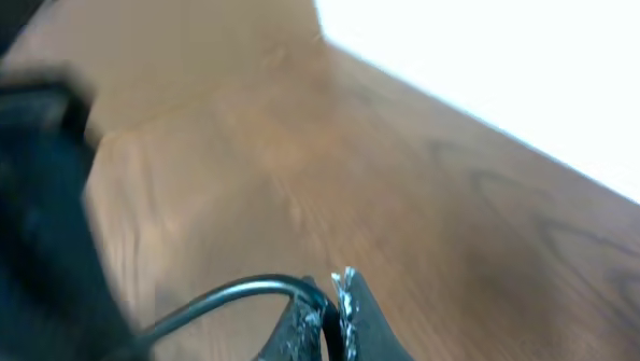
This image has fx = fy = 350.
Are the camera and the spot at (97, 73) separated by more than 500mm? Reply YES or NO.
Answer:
YES
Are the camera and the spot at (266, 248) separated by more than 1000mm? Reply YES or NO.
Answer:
NO
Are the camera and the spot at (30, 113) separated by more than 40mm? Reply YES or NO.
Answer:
YES
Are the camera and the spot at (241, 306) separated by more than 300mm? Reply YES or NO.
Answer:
YES
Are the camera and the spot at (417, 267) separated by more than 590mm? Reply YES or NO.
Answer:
NO
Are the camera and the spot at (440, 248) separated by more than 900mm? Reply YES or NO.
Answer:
NO
